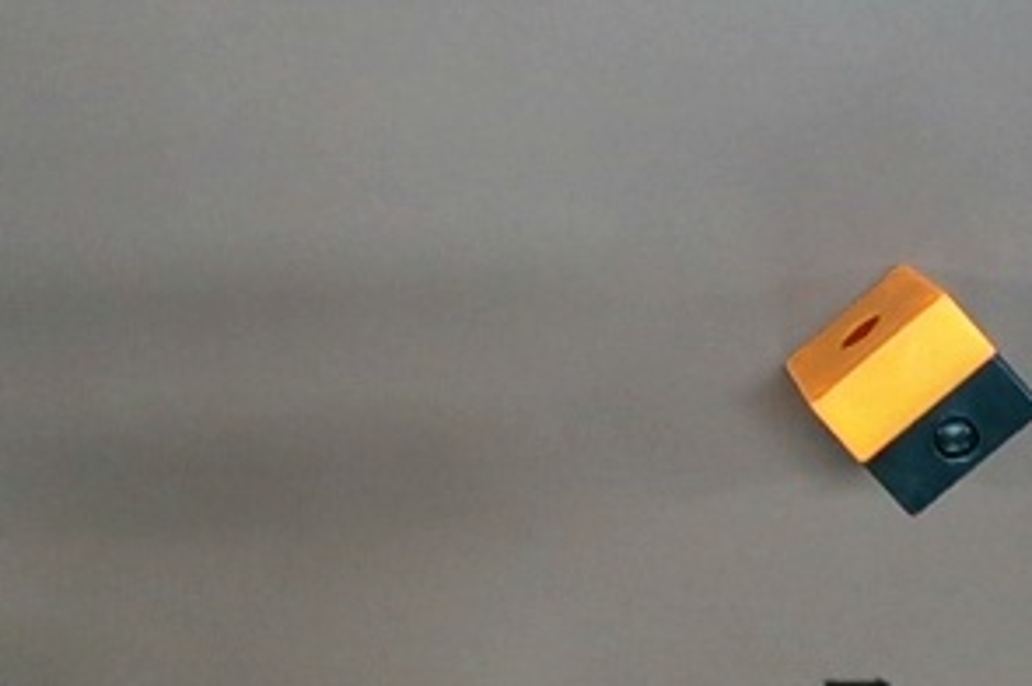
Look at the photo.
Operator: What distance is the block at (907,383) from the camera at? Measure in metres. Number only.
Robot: 0.548
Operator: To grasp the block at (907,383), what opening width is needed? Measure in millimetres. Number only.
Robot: 72
